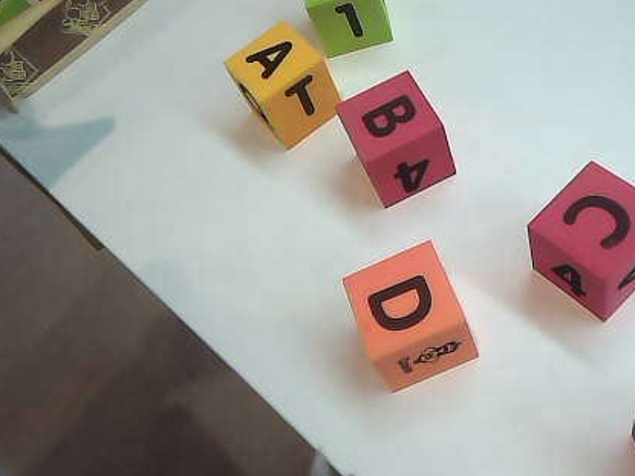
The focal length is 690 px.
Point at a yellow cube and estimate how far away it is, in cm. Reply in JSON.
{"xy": [280, 74], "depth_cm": 44.3}
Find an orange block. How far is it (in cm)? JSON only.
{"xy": [406, 308], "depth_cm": 34.5}
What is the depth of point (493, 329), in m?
0.384
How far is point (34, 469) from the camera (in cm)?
126.6
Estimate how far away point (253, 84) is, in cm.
44.4
